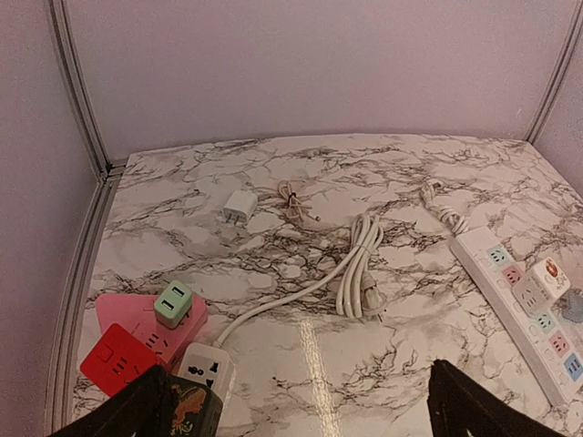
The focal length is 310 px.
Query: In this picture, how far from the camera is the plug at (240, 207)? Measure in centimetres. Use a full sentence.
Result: The plug at (240, 207) sits 44.9cm from the camera.
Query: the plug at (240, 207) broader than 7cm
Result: no
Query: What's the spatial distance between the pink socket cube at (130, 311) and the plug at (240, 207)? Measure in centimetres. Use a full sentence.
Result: As the crow flies, the pink socket cube at (130, 311) to the plug at (240, 207) is 21.8cm.
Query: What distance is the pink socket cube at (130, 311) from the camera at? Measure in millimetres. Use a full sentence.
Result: In camera coordinates, the pink socket cube at (130, 311) has a depth of 302mm.
